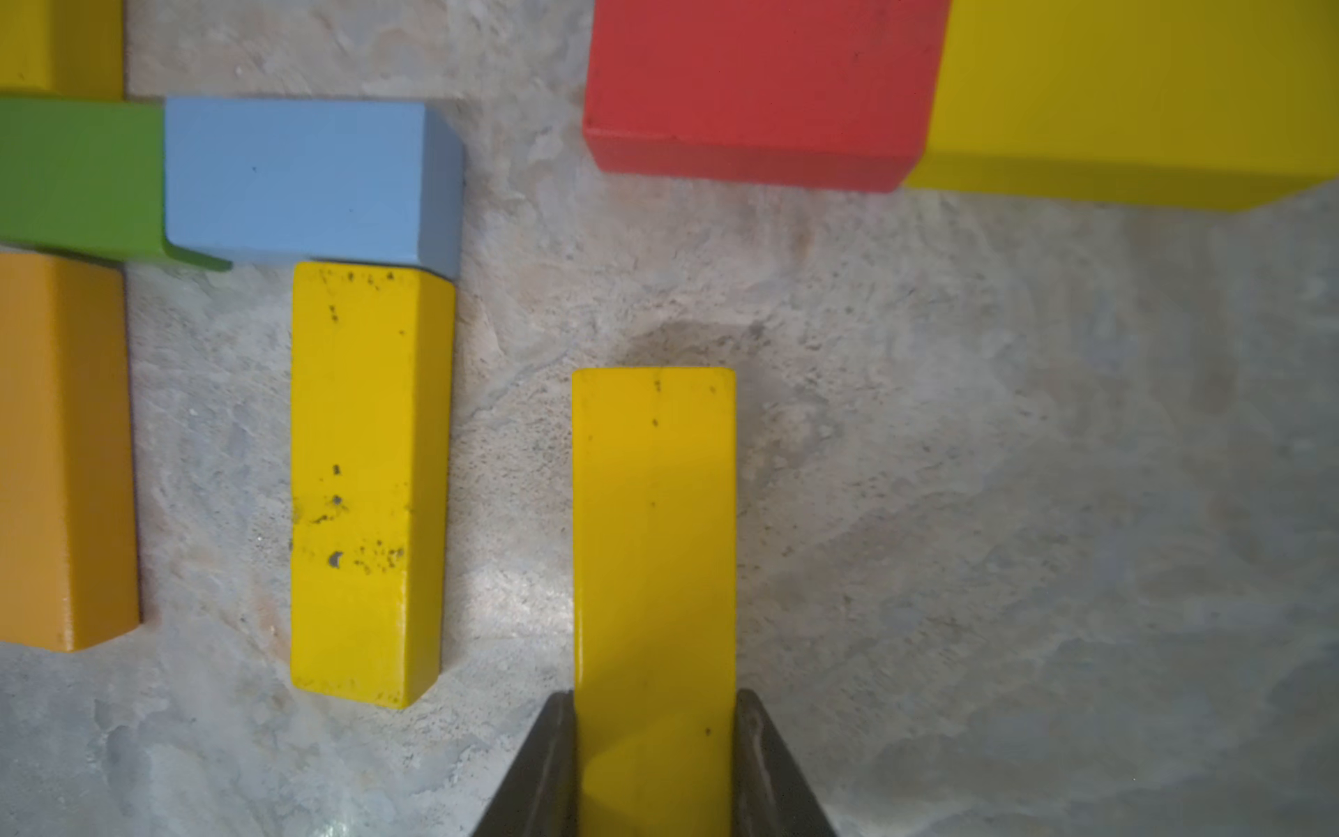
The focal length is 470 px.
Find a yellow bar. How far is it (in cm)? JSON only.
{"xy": [662, 501], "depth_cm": 8.2}
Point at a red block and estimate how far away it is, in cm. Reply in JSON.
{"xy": [760, 91], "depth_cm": 8.4}
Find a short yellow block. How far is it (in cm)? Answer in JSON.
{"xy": [374, 318], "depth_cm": 9.8}
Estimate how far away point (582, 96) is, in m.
0.102
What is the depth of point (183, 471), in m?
0.125
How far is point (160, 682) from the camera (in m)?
0.133
